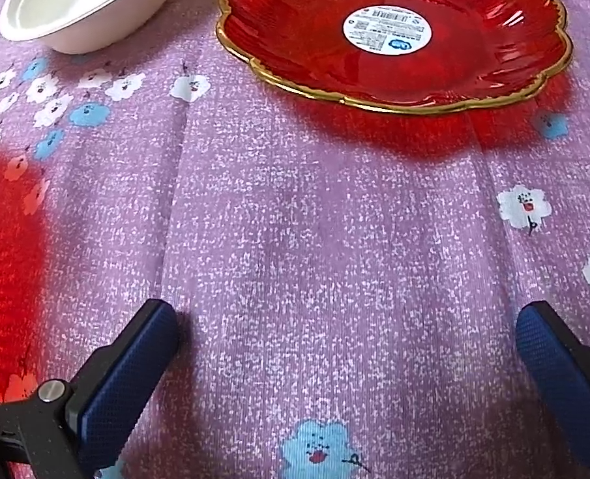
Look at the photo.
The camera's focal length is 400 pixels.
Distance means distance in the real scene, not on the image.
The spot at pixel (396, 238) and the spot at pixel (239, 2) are 13.1 cm apart.
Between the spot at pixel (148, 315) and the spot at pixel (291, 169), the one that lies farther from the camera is the spot at pixel (291, 169).
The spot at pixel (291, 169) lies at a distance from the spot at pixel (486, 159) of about 7.2 cm.
